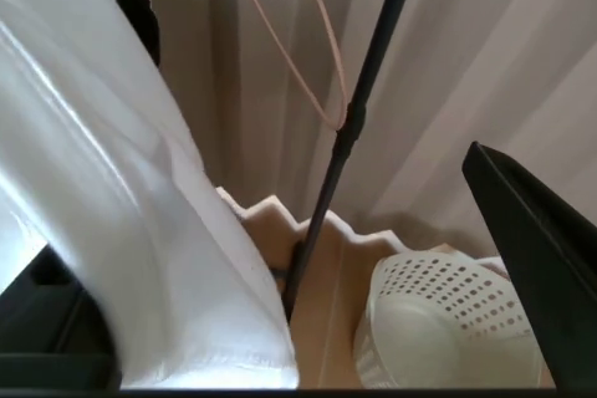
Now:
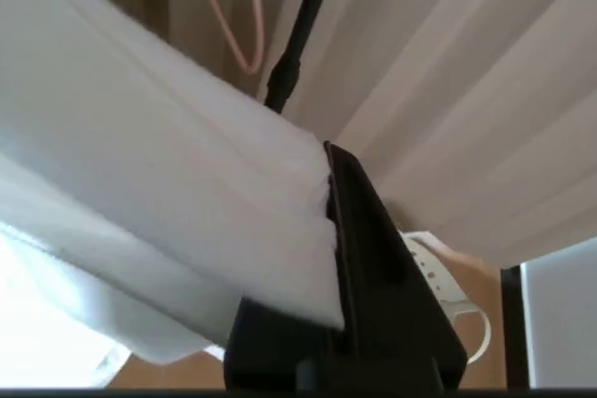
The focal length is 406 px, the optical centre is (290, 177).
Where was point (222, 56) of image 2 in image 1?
[285, 104]
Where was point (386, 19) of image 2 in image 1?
[439, 55]
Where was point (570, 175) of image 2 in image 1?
out of view
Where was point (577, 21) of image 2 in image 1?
out of view
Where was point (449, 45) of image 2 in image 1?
[505, 73]
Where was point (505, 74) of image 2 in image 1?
[567, 94]
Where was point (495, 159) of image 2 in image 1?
[567, 179]
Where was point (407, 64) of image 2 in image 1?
[464, 94]
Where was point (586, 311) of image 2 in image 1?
out of view
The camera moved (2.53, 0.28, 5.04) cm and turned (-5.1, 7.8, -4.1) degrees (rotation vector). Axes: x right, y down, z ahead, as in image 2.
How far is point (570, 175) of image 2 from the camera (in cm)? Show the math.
In image 1: out of view, so can't triangulate
Depth ≈ 91.9 cm
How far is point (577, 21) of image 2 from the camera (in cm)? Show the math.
In image 1: out of view, so can't triangulate
Depth ≈ 63.0 cm
